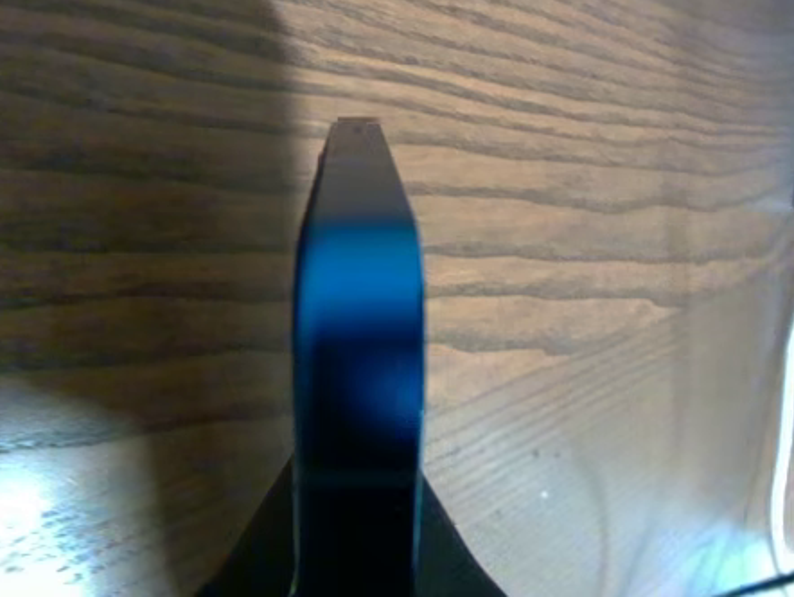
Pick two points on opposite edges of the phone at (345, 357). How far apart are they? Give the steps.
Physical size ≈ 1.3 cm
Edges: (293, 357), (423, 357)
Size in the image = 423 - 293 = 130 px
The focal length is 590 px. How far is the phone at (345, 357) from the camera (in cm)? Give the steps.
Distance from the camera = focal length * physical size / size in the image = 590 * 1.3 / 130 = 5.9 cm
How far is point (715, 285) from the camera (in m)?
0.305
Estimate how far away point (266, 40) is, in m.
0.114
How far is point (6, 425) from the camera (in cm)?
9.5
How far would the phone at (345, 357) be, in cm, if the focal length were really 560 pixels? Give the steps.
Distance from the camera = focal length * physical size / size in the image = 560 * 1.3 / 130 = 5.6 cm
